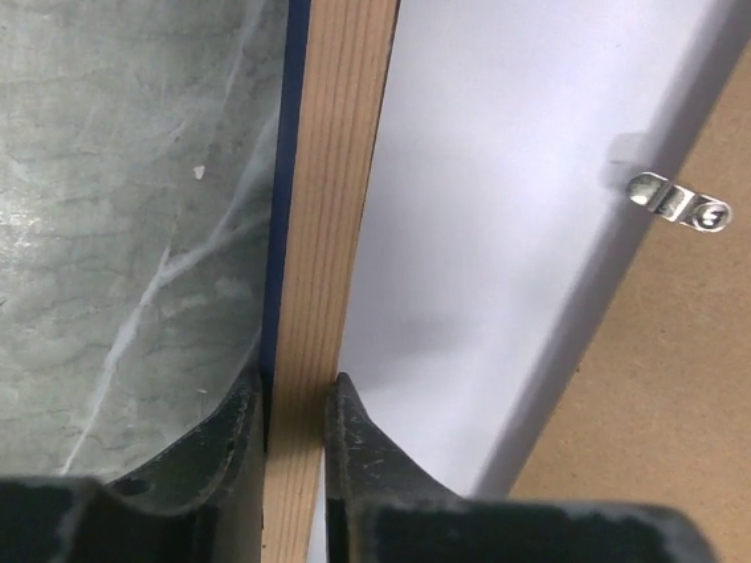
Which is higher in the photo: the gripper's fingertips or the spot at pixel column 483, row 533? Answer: the gripper's fingertips
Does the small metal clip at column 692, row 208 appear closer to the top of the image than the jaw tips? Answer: yes
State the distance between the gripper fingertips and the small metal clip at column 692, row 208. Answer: about 0.102 m
